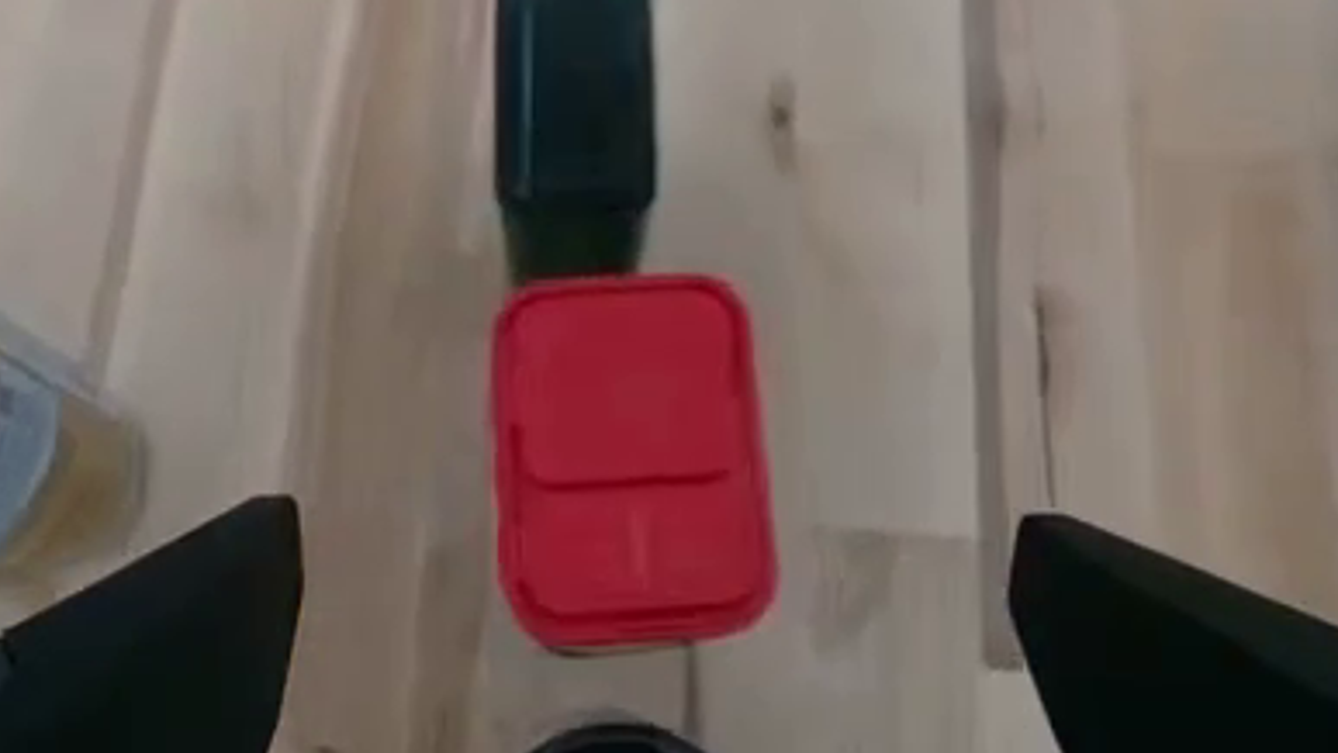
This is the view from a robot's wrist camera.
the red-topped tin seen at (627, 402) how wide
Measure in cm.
Roughly 4.8 cm.
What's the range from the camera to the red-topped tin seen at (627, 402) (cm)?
Looks like 20.0 cm.
